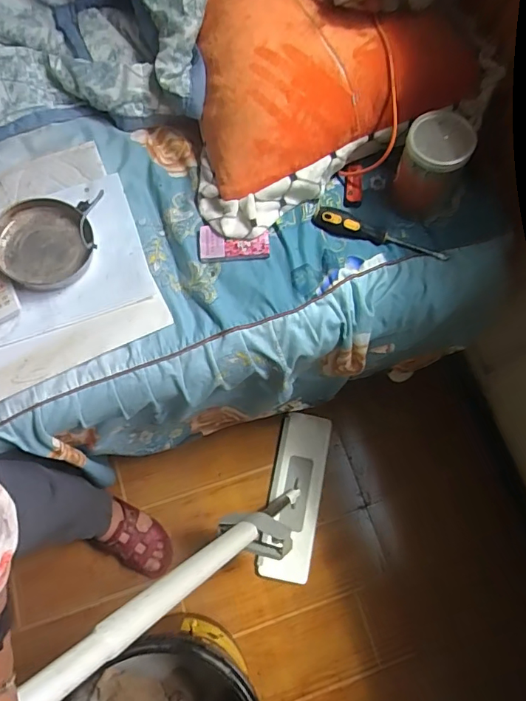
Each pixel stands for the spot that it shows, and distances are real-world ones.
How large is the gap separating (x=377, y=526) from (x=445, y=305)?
602 millimetres

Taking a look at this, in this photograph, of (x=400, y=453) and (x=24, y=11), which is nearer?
(x=24, y=11)

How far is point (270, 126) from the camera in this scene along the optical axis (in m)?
0.677

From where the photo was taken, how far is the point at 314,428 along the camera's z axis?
3.726 ft

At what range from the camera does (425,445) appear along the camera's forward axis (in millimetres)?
1101

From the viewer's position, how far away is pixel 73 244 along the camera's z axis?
712 mm

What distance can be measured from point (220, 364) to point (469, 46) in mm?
584

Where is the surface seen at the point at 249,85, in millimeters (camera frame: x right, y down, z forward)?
(-19, -375, 690)

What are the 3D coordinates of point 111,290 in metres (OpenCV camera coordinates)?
(-0.215, -0.086, 0.694)

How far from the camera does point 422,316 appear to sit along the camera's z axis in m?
0.720

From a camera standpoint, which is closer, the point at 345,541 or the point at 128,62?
the point at 128,62

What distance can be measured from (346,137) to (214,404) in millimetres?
472

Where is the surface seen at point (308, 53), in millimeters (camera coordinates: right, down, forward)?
(63, -415, 680)

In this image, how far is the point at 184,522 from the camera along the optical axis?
109.7 centimetres

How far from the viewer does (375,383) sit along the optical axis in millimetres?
1103

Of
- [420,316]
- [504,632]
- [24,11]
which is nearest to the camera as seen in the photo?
[420,316]

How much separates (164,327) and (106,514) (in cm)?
49.9

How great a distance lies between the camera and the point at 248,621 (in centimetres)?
103.4

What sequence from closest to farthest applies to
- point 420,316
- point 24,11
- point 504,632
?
1. point 420,316
2. point 24,11
3. point 504,632

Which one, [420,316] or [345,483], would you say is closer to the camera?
[420,316]

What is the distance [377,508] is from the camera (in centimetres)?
110.8

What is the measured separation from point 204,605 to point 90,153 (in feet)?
2.962

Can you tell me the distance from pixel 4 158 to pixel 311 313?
0.550 metres
